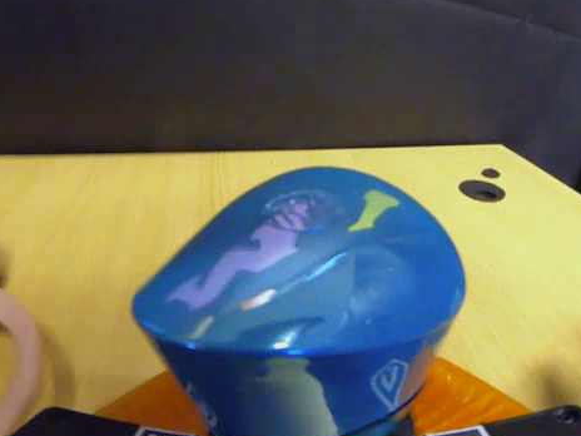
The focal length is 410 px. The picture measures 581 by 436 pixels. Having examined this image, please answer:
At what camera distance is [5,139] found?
1.274 feet

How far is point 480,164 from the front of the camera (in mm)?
489

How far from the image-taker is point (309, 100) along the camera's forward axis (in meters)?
0.430

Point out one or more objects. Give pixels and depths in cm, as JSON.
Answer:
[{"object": "light wooden table", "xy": [115, 219], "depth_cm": 34.5}, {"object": "glossy blue jar", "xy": [303, 320], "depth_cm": 6.3}]

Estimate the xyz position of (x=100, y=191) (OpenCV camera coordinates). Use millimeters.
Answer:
(-196, -25, 382)

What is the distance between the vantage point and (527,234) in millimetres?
359

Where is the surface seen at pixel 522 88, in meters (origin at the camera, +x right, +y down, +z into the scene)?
(0.331, -0.197, 0.471)

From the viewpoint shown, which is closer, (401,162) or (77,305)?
(77,305)

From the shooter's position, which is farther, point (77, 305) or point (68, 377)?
point (77, 305)

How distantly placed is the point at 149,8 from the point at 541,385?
1.589 ft

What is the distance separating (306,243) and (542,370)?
0.255 metres

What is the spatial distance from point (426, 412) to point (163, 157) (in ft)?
1.411

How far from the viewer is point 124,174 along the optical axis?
0.414 meters

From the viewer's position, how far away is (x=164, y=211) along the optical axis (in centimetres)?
36.6

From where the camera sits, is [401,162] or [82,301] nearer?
[82,301]

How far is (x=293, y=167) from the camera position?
45.2 centimetres

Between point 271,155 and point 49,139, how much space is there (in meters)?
0.269

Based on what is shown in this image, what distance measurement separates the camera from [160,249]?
31.8 centimetres
